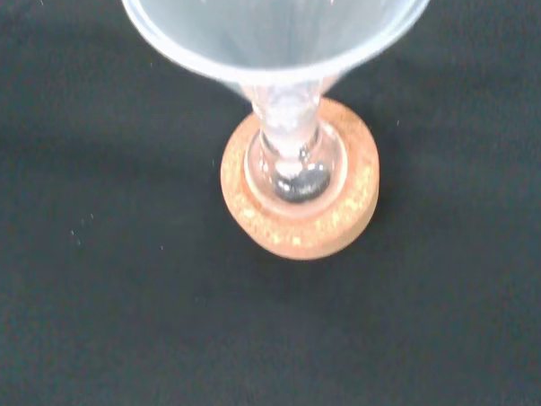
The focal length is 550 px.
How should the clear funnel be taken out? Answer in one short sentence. Grip it gently and lift it straight up.
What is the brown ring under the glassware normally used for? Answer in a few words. Keeping a round-bottomed vessel upright
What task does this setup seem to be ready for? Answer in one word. Pouring
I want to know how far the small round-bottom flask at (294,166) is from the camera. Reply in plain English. I'd estimate 10 inches.
